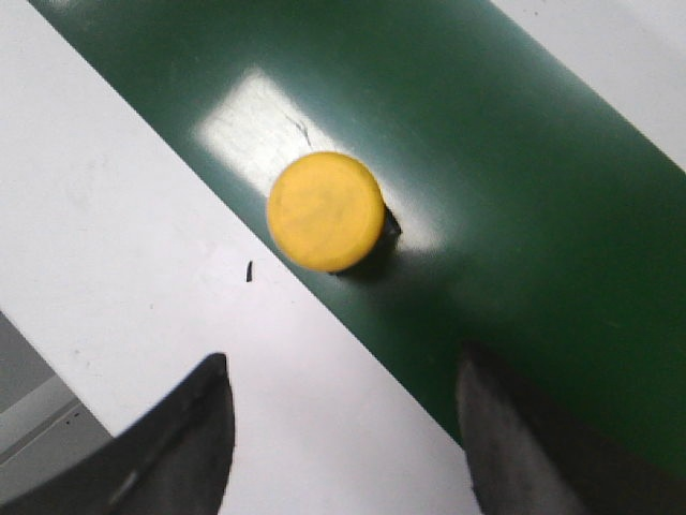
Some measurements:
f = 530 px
Find the depth of the yellow button at (x=325, y=206). Report lengths in m.
0.118 m
To point the jaws dead-on at the yellow button at (x=325, y=206), how much should they move horizontally and vertically in the end effector's frame? Report lengths in m.
0.006 m left; 0.037 m up
